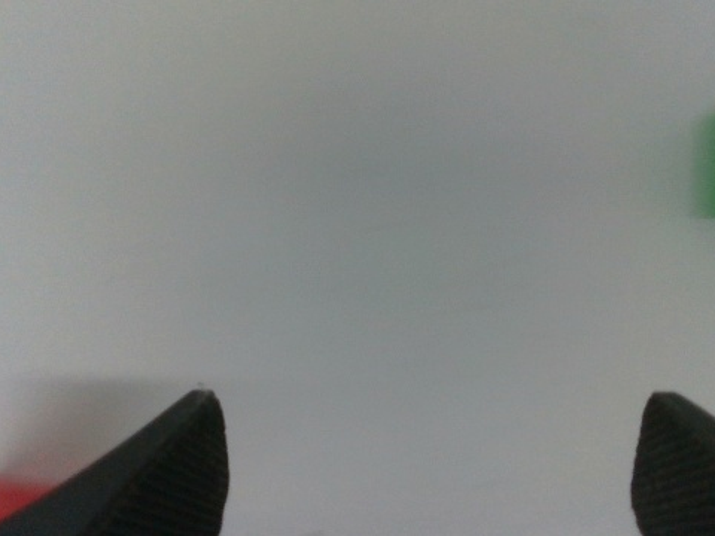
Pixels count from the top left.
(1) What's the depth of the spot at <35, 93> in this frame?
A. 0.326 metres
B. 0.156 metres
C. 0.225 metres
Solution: A
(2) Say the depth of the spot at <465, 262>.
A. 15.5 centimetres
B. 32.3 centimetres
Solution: B
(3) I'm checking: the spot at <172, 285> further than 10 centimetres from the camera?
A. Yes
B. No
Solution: A
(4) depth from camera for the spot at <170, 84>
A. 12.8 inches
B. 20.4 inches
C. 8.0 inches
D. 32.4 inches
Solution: A
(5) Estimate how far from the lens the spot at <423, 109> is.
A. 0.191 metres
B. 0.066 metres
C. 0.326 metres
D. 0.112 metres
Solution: C
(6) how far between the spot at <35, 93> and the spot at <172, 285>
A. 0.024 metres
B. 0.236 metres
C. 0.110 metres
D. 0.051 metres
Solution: C
